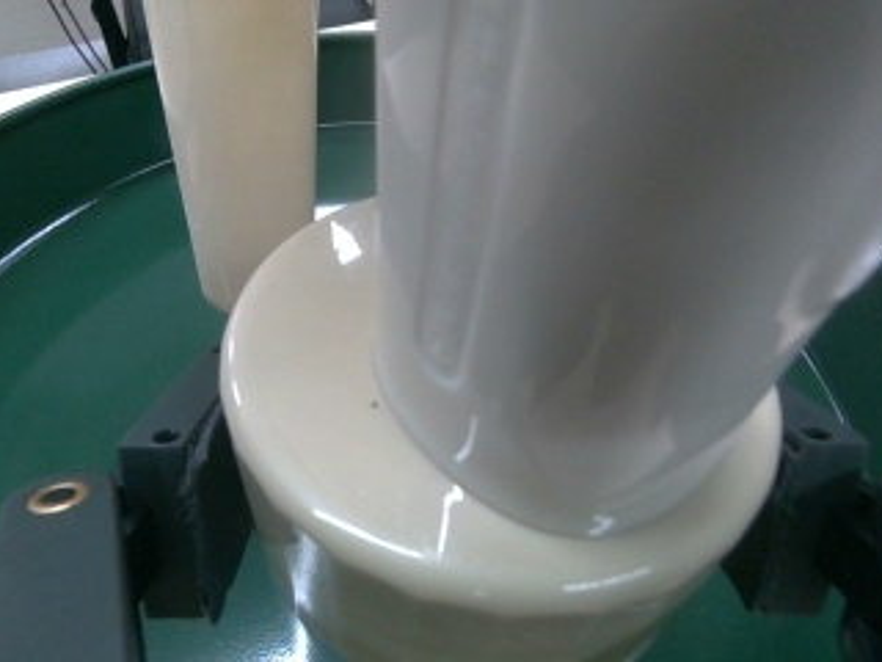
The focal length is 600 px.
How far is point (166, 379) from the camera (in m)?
0.194
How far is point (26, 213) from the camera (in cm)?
22.8
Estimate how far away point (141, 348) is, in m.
0.202
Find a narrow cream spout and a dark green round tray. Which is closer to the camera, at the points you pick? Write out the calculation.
Narrow cream spout: at (232, 48), depth ≈ 6.9 cm
Dark green round tray: at (15, 313), depth ≈ 20.9 cm
Compare the depths: 6.9 < 20.9
Answer: narrow cream spout
